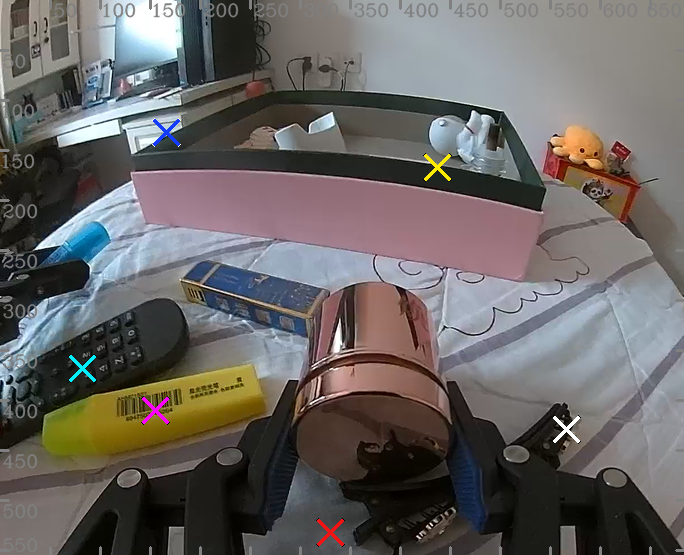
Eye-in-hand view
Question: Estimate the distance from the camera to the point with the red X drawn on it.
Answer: 88 mm

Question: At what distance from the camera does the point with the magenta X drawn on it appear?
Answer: 111 mm

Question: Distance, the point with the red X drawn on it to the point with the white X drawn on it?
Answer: 90 mm

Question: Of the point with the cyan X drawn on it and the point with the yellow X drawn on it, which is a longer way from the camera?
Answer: the point with the yellow X drawn on it

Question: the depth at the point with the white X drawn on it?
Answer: 99 mm

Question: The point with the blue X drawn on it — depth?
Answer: 923 mm

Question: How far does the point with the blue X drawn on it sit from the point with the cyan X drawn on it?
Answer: 1033 mm

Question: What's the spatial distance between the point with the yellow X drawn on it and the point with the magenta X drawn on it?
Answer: 166 mm

